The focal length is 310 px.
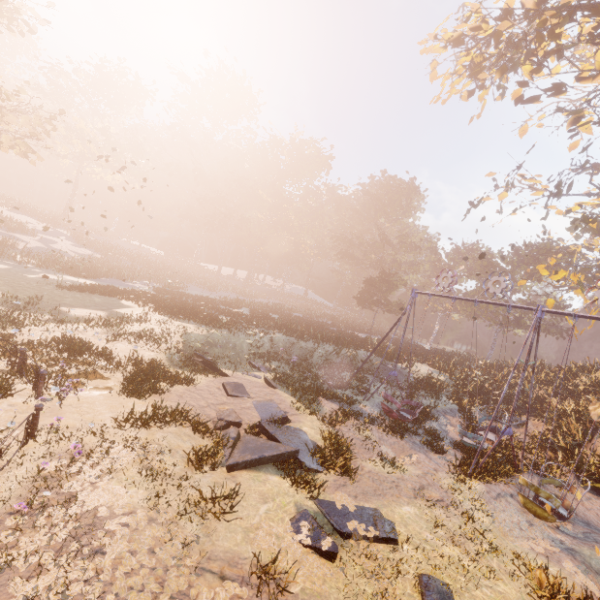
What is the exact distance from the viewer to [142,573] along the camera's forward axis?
4.47 m

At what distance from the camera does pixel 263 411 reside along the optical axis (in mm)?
11565

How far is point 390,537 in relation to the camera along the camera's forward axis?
652 centimetres

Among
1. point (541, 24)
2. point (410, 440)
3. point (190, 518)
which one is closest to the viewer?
point (190, 518)

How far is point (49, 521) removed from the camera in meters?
4.85

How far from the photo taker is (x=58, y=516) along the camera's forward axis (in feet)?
16.2

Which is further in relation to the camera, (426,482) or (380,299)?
(380,299)

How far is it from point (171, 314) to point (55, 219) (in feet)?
137

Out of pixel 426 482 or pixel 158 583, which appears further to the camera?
pixel 426 482

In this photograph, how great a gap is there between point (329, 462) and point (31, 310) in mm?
16459

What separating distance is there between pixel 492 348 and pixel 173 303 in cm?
4655

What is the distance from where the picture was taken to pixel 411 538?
22.4ft

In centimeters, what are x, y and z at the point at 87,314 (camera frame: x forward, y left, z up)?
(1755, 1190, -82)

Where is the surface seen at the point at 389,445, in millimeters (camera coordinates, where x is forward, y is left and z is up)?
(12130, -3511, -5709)

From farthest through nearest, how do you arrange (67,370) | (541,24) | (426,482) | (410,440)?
(541,24) → (410,440) → (67,370) → (426,482)

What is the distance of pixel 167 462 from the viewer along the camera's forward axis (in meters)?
7.14

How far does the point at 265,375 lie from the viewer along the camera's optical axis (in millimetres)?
16079

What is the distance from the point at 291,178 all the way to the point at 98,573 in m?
72.4

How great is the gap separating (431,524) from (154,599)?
6.24 metres

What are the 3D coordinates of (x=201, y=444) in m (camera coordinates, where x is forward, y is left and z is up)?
(8.39, 2.66, -3.89)

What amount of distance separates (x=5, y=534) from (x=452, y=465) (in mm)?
12104

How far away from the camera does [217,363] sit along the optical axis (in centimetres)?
1625

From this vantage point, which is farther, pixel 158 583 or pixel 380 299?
pixel 380 299
